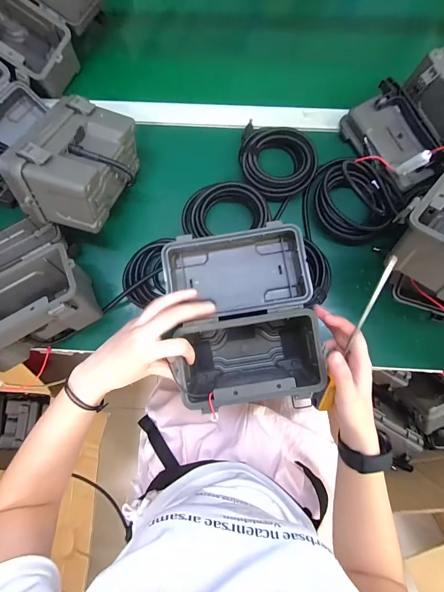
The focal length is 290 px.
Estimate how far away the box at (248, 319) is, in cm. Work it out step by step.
Edges: (226, 234), (253, 402)
Physical size ≈ 22.9 cm
Apparent size = √((253 − 226)² + (402 − 234)²) = 170 px
Depth = focal length × physical size ÷ apparent size = 290 × 22.9 ÷ 170 = 39.1 cm
